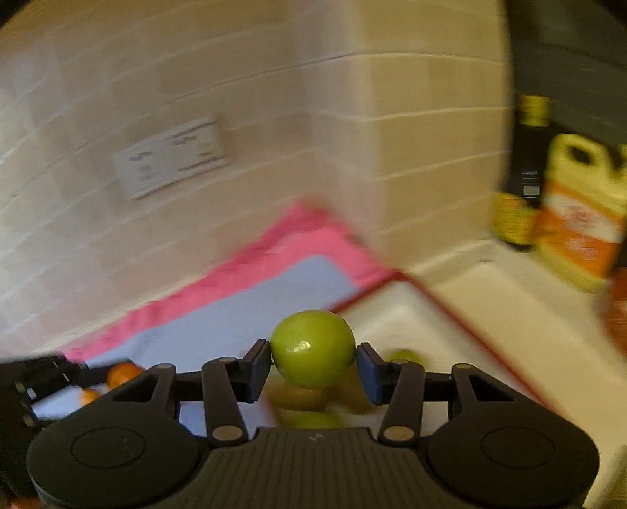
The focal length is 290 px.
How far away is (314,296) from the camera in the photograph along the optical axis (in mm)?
452

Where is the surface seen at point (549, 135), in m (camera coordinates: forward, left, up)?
(0.306, -0.361, 0.218)

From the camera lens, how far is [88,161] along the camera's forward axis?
1.080ft

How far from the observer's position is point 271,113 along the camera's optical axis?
1.373 feet

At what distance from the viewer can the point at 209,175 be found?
0.44m

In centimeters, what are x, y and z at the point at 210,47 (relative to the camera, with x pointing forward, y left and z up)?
(31.6, 15.8, 34.1)

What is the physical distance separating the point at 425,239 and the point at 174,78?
0.46 m

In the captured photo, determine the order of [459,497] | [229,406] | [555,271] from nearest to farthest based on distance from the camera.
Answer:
[459,497] < [229,406] < [555,271]

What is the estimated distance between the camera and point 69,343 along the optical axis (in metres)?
0.45

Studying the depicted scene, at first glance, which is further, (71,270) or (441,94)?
(71,270)

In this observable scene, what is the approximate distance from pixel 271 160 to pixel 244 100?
0.12 m

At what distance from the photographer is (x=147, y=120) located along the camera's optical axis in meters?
0.34

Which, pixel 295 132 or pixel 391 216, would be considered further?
pixel 295 132

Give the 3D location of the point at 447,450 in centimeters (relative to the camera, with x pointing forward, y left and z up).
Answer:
(4.8, -2.7, -3.6)

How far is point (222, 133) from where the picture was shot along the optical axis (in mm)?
406

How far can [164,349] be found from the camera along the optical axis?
428mm

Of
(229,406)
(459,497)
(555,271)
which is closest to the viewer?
(459,497)

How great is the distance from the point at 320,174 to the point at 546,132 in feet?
1.31

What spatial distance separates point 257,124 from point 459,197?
33.9 cm

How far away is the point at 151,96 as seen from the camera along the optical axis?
32.4 centimetres

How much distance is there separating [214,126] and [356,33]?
0.863 feet

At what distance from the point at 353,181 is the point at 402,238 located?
108 mm

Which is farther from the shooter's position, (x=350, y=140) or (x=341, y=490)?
(x=350, y=140)
